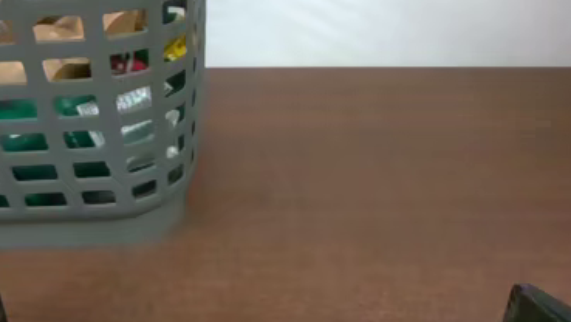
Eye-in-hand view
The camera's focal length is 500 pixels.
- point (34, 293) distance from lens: 12.1 in
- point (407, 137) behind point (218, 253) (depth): 5.2 in
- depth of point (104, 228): 13.2 in
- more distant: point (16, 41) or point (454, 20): point (454, 20)
